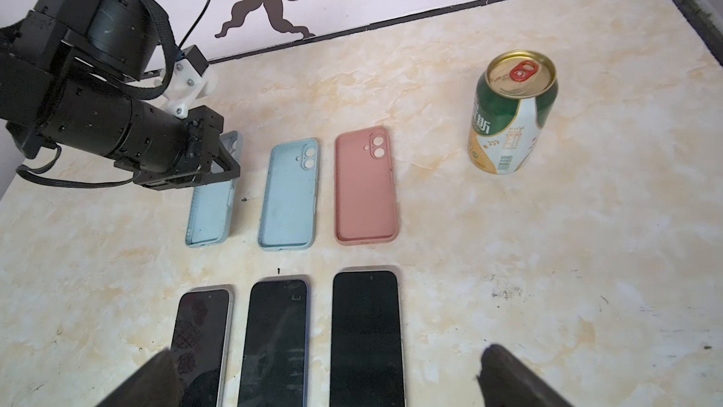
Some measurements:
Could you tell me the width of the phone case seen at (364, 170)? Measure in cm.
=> 7.4 centimetres
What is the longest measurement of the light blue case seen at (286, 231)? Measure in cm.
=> 15.1 centimetres
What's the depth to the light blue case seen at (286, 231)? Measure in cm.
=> 39.6 centimetres
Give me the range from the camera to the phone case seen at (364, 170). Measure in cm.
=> 40.4 centimetres
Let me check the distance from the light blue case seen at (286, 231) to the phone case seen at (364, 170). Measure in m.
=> 0.122 metres
